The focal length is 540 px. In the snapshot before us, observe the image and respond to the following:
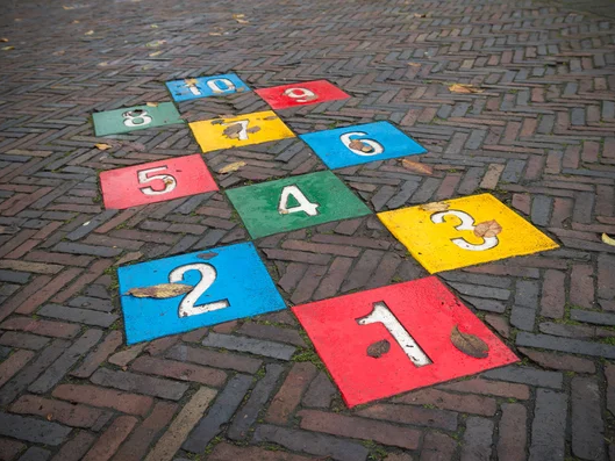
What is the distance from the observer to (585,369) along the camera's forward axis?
6.50 ft

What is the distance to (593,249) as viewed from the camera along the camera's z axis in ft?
8.53

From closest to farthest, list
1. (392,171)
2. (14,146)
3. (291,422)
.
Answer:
1. (291,422)
2. (392,171)
3. (14,146)

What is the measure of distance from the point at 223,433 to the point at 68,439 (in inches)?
21.1

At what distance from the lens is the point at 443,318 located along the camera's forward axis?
2.26 meters

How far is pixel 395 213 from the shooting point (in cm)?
297

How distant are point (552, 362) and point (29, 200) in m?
3.02

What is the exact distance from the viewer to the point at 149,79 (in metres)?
5.21

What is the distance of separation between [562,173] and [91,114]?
363 centimetres

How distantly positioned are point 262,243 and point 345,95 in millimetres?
2220

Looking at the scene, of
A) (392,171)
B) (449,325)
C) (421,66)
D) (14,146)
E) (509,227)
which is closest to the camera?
(449,325)

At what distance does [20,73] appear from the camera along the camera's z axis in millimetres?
5544

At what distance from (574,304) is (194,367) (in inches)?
62.7

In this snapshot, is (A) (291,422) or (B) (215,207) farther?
(B) (215,207)

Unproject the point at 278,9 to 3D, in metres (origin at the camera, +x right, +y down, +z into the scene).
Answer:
(-0.41, -3.14, 7.66)

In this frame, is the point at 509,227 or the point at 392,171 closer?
the point at 509,227

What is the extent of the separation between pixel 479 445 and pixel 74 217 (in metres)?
2.46

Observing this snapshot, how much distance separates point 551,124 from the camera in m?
3.85

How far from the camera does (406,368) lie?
6.69 ft

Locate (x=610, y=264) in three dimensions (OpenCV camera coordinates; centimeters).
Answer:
(141, 16, 250)

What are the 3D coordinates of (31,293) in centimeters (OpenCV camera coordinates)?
(-130, 30, 254)

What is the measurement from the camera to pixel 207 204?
3158 millimetres

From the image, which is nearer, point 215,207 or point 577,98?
point 215,207
